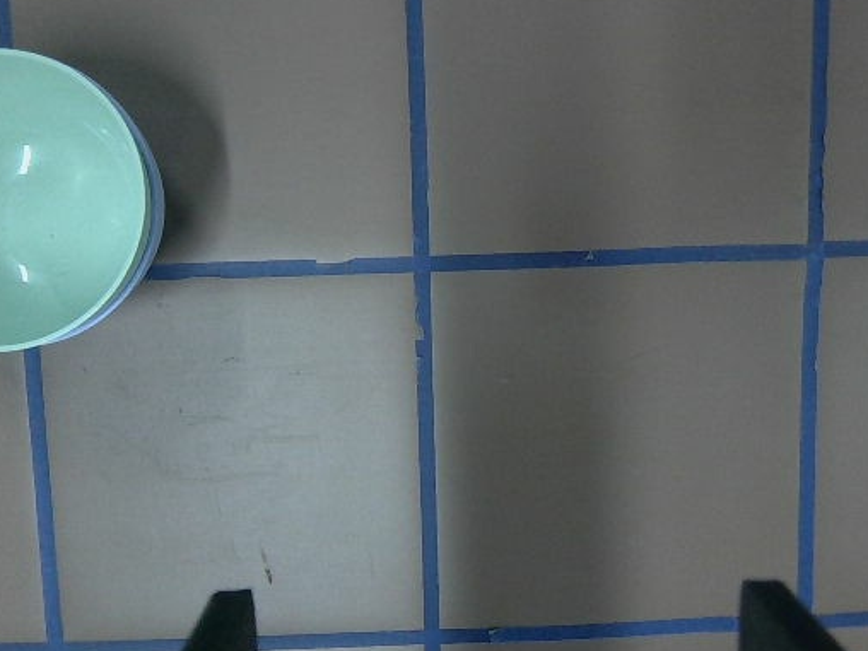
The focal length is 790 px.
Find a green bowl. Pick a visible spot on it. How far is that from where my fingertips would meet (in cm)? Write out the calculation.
Where the fingertips would meet: at (491, 603), depth: about 16.0 cm
Green bowl: at (17, 205), depth: about 46.7 cm
Forward = object depth - fingertip depth = 46.7 - 16.0 = 30.7 cm
Right of the fingertips: about -25.5 cm
Down from the fingertips: about -12.4 cm
Total distance = sqrt(forward^2 + right^2 + down^2) = sqrt(30.7^2 + (-25.5)^2 + (-12.4)^2) = 41.8 cm
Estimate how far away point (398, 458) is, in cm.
50.1
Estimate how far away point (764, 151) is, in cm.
48.4
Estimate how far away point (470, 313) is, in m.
0.492
